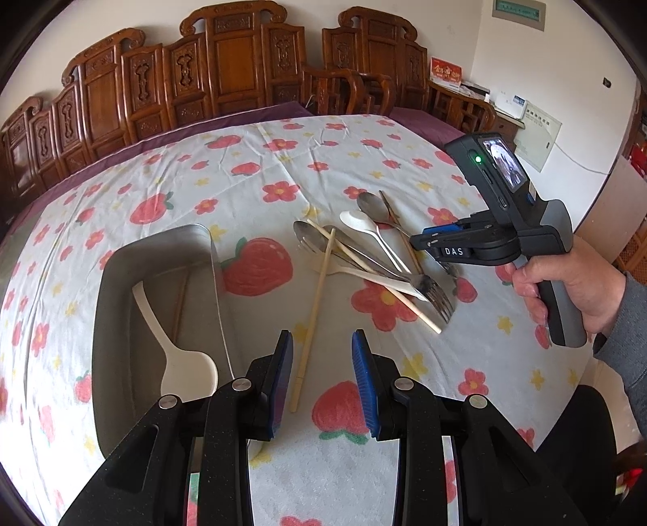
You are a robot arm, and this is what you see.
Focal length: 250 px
> I'd like the distance from the camera to pixel (x=451, y=249). Measure in cm. No need to be exact.
roughly 19 cm
> In terms of distance to the camera, which is greater: pixel (x=373, y=456) or pixel (x=237, y=114)?
pixel (x=237, y=114)
> Find the distance between pixel (x=470, y=174) and the camera. Measure in cm. No need to be exact.
roughly 15 cm
> What's the range from the camera to pixel (x=232, y=410)? Measure in cm. No need to be exact.
roughly 6 cm
> From the camera's point of view, how much farther is pixel (x=242, y=213) than pixel (x=141, y=322)? Measure in cm. No need to be exact.
roughly 11 cm
> Estimate, in the real 3D scene, the distance from pixel (x=373, y=456) to pixel (x=237, y=114). Measure in cm. No need to be exact.
roughly 124 cm
> Tell me how far it is between pixel (x=470, y=174) and pixel (x=141, y=322). Measure in cm. No need to be exact.
roughly 32 cm
